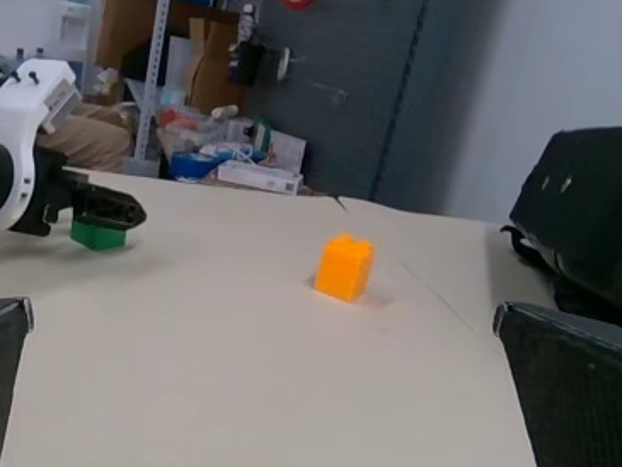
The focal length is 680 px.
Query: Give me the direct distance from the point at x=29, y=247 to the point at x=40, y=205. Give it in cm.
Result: approximately 5 cm
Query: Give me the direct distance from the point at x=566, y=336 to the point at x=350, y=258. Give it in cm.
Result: approximately 44 cm
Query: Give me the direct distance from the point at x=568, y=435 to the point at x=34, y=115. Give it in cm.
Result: approximately 43 cm
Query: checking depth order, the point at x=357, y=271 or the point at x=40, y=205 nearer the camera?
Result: the point at x=40, y=205
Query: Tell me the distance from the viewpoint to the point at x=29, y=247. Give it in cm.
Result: approximately 48 cm
